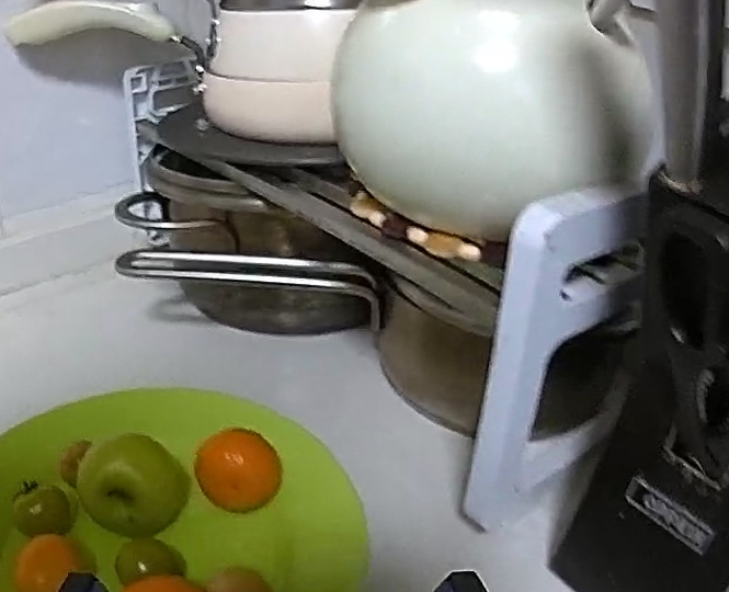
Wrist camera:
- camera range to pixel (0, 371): 16.6in
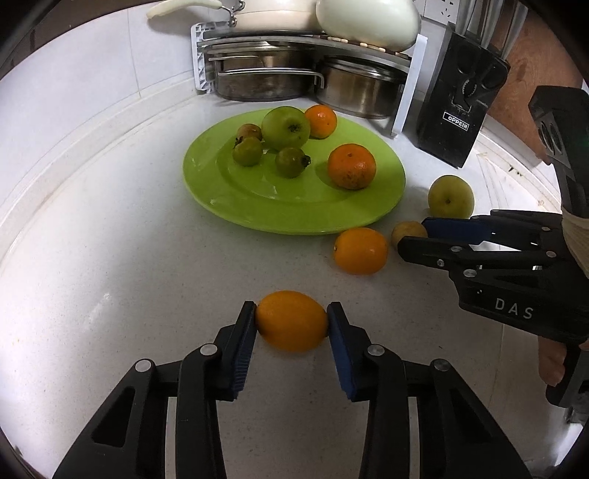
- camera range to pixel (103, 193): 7.5in
